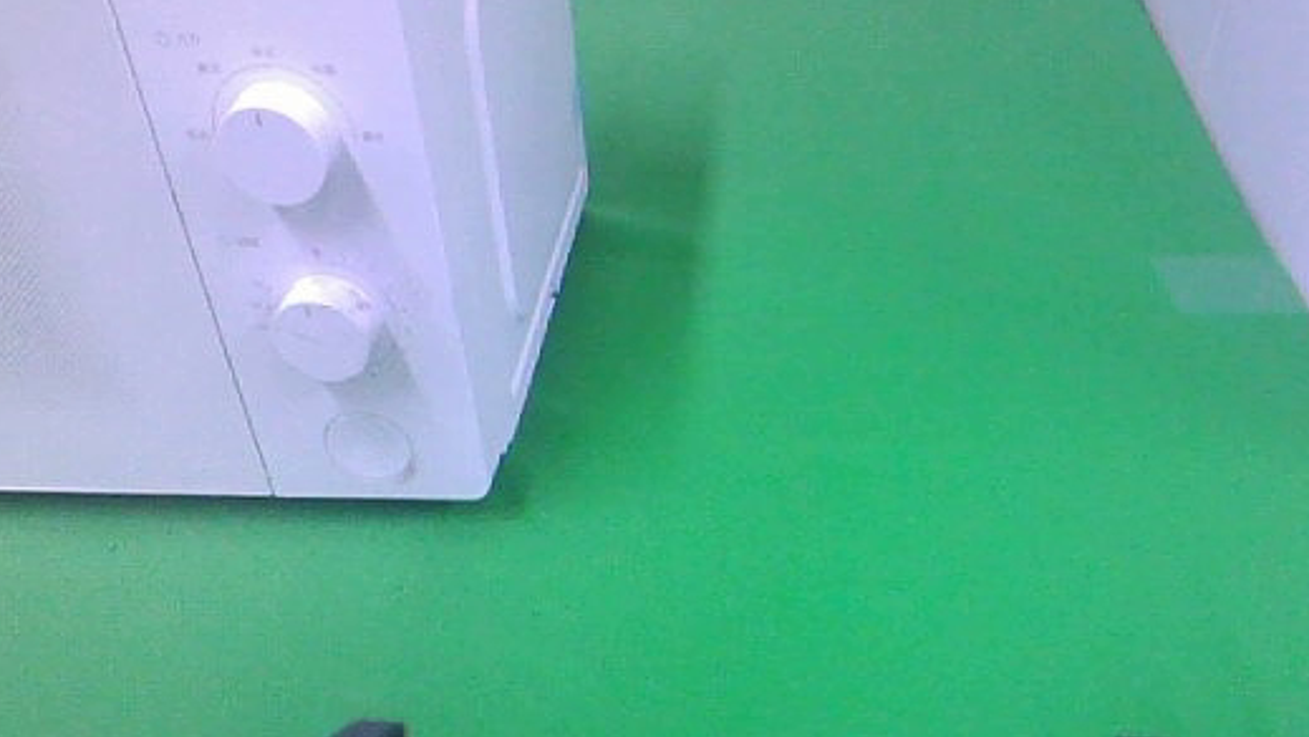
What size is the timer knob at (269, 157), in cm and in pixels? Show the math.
Real span ≈ 4.0 cm
Opposite edges: (250, 196), (303, 90)
Apparent span = sqrt((303 - 250)^2 + (196 - 90)^2) = 119 px
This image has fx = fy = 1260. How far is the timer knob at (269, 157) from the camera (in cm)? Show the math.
Depth = focal length * real span / apparent span = 1260 * 4.0 / 119 = 42.4 cm
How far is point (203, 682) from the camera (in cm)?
48.7
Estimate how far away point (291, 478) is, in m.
0.532
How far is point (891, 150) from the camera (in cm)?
81.0
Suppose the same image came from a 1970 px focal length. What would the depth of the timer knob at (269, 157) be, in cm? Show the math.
Depth = focal length * real span / apparent span = 1970 * 4.0 / 119 = 66.2 cm
